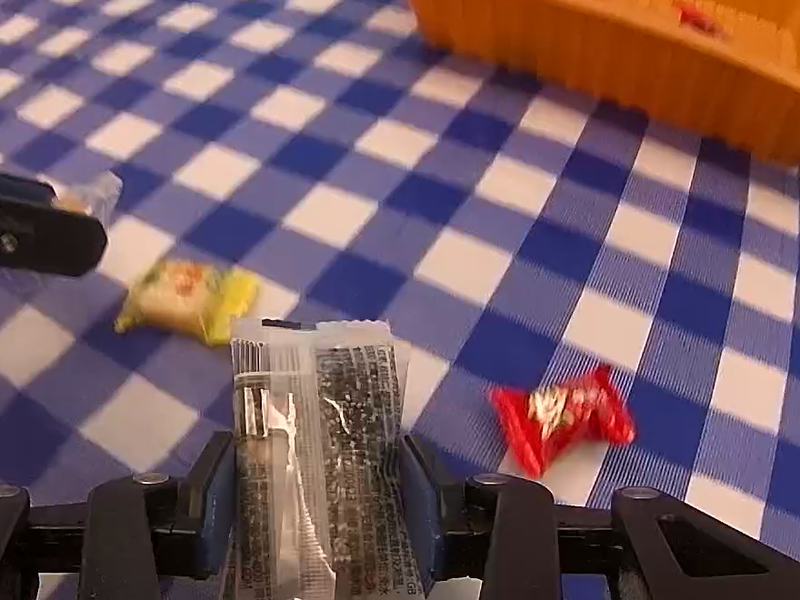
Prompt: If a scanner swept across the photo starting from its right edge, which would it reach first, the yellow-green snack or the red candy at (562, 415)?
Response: the red candy

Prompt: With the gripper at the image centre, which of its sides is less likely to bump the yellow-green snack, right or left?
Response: right

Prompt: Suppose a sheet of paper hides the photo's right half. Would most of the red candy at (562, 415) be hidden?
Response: yes

